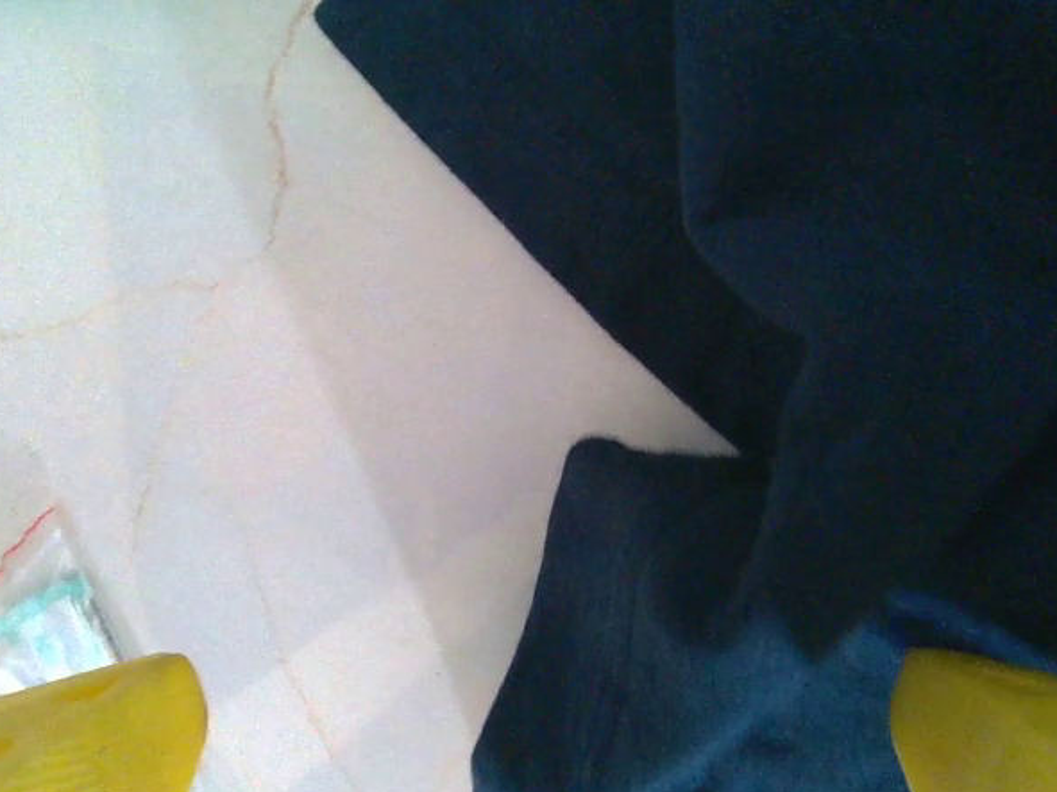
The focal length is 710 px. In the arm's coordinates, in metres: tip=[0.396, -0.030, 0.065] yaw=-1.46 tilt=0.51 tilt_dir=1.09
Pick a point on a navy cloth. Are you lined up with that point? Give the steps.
Navy cloth: pixel (828, 210)
Going straight down, the gripper lands at: (620, 602)
Gap right in the picture ≈ 0.030 m
Gap up in the picture ≈ 0.063 m
Picture right, in the arm's axes = (cos(yaw), sin(yaw)) = (cos(-1.46), sin(-1.46)) = (0.111, -0.994)
Picture up, in the arm's axes = (-sin(yaw), cos(yaw)) = (0.994, 0.111)
Move = gap right × picture right + gap up × picture up = 0.030 × (0.111, -0.994) + 0.063 × (0.994, 0.111) = (0.066, -0.023) m
Target = tip + move = (0.396, -0.030) + (0.066, -0.023) = (0.462, -0.053) m
Length of the move = √(0.066² + (-0.023)²) = 0.070 m
Lined up (within 0.02 m)? 0.070 ≥ 0.02, so no
